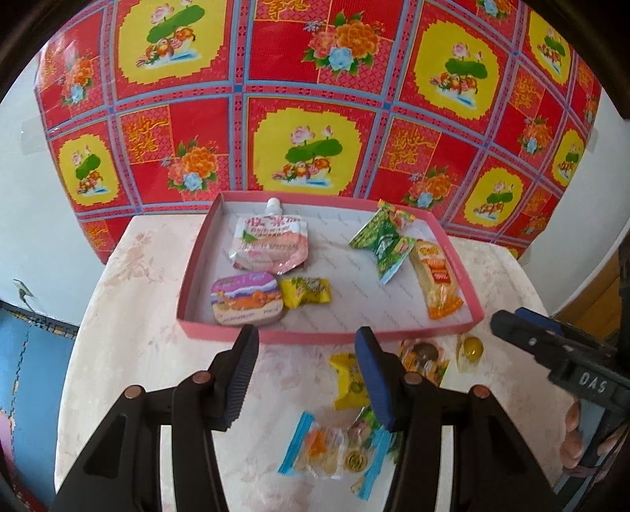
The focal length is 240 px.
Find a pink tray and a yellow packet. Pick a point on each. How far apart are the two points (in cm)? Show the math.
Pink tray: pixel (394, 308), depth ≈ 22.1 cm
Yellow packet: pixel (298, 290), depth ≈ 20.0 cm
Gap in the image plane ≈ 9.5 cm
Depth gap = 22.1 − 20.0 = 2.1 cm
Total distance = √(gap in the image plane² + depth gap²) = √(9.5² + 2.1²) = 9.7 cm
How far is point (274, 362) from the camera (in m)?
0.176
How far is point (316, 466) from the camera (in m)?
0.115
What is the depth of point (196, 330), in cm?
16.2
